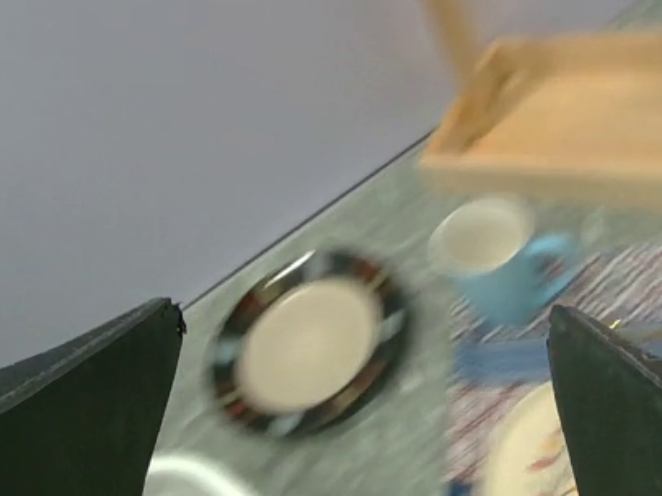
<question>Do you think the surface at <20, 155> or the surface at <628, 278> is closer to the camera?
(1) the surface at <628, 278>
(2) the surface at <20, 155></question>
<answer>1</answer>
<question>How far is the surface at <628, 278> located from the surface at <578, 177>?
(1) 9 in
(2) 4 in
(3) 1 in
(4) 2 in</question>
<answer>2</answer>
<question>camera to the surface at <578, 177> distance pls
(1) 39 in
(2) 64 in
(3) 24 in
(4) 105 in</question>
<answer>3</answer>
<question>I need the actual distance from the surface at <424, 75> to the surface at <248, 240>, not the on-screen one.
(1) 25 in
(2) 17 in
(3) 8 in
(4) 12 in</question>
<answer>4</answer>
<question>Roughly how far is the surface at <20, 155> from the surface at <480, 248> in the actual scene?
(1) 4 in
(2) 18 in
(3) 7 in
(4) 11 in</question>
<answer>2</answer>
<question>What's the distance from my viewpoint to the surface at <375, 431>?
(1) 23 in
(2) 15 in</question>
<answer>1</answer>
